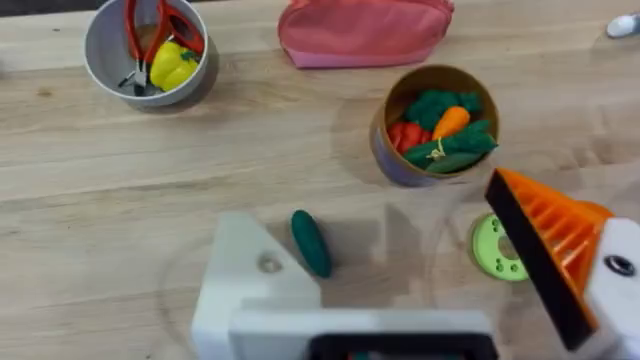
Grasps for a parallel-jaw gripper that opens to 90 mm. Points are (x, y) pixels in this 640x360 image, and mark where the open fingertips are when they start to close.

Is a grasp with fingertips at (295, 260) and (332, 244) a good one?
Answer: Yes

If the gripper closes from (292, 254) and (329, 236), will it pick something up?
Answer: Yes

